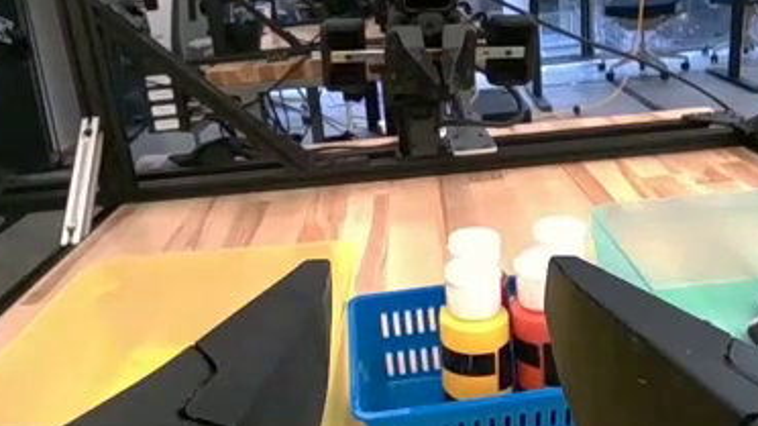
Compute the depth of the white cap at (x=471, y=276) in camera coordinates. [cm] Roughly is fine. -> 31 cm.
